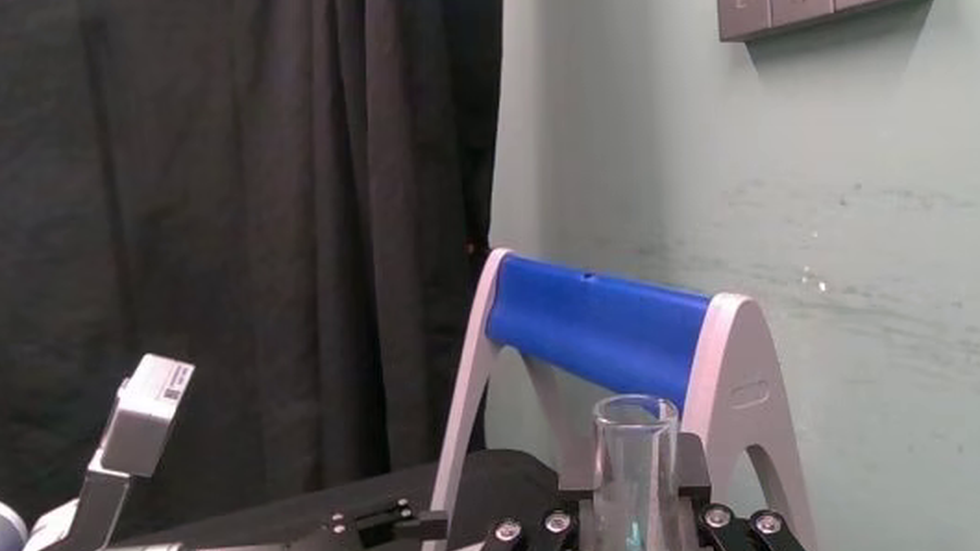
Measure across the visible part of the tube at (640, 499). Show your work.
Physical size ≈ 1.7 cm
Opposite edges: (594, 501), (677, 499)
Size in the image = sqrt((677 - 594)^2 + (501 - 499)^2) = 83 px
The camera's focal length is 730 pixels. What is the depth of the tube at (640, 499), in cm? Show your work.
Distance from the camera = focal length * physical size / size in the image = 730 * 1.7 / 83 = 15.0 cm
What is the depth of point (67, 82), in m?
1.071
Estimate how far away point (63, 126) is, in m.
1.071
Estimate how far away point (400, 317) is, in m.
0.964
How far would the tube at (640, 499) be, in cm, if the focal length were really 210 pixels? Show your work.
Distance from the camera = focal length * physical size / size in the image = 210 * 1.7 / 83 = 4.3 cm
